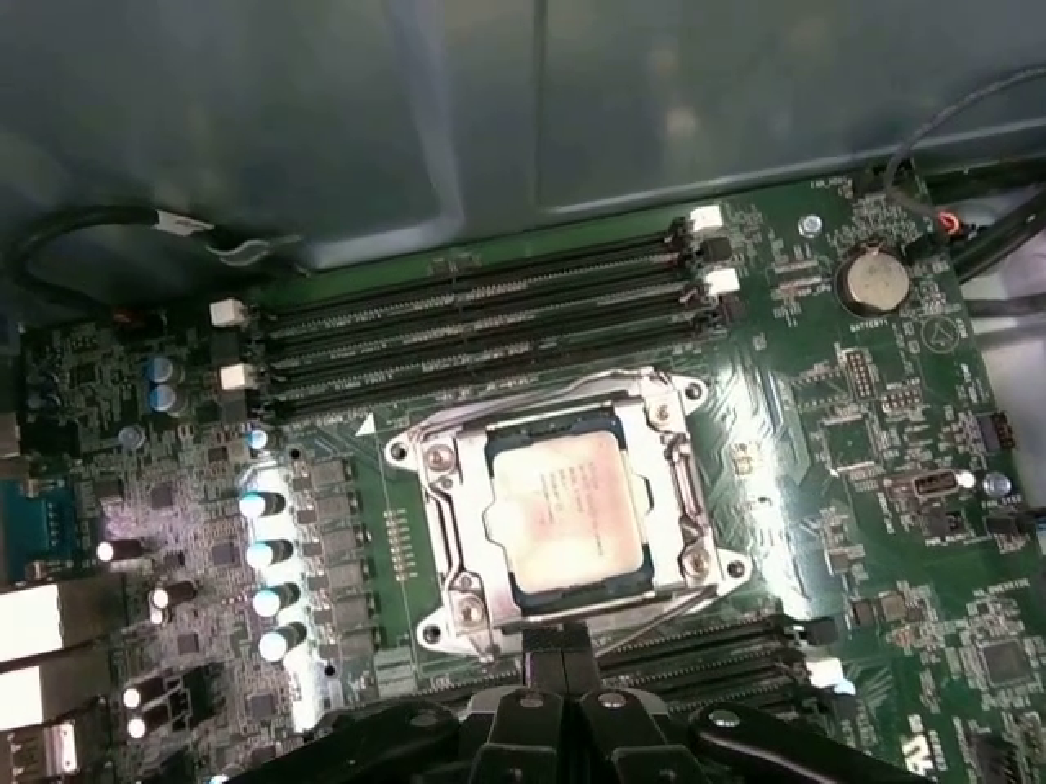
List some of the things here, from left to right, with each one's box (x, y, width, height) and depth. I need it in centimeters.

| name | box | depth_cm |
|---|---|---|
| black cable | [3, 206, 247, 111] | 14.9 |
| green computer motherboard | [23, 176, 1023, 606] | 20.4 |
| cylindrical capacitor | [96, 539, 49, 25] | 18.6 |
| cylindrical capacitor | [118, 425, 29, 26] | 20.1 |
| cylindrical capacitor | [123, 676, 44, 34] | 18.1 |
| cylindrical capacitor | [127, 702, 45, 38] | 18.3 |
| cylindrical capacitor | [149, 581, 47, 30] | 18.4 |
| cylindrical capacitor | [149, 384, 39, 32] | 19.6 |
| cylindrical capacitor | [239, 490, 47, 29] | 19.2 |
| cylindrical capacitor | [245, 539, 48, 31] | 18.9 |
| cylindrical capacitor | [252, 583, 49, 36] | 18.7 |
| cylindrical capacitor | [258, 622, 49, 41] | 18.6 |
| black memory slot | [266, 270, 419, 89] | 20.7 |
| black memory slot | [270, 232, 400, 95] | 20.9 |
| black memory slot | [270, 294, 415, 100] | 20.4 |
| black memory slot | [275, 318, 438, 102] | 20.3 |
| silver computer processor | [386, 369, 364, 289] | 19.3 |
| black cable | [883, 65, 163, 157] | 19.4 |
| black cable | [953, 191, 93, 92] | 22.3 |
| black cable | [966, 292, 80, 26] | 22.7 |

